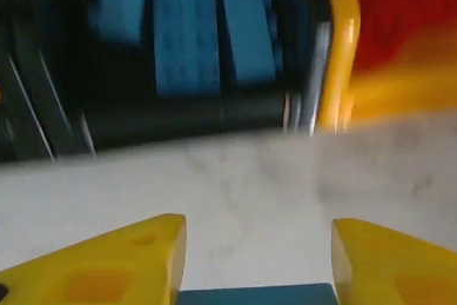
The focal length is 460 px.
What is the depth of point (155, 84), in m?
0.229
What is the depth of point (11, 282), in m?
0.066
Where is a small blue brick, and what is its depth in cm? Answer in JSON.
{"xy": [185, 21], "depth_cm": 23.0}
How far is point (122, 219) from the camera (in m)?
0.239
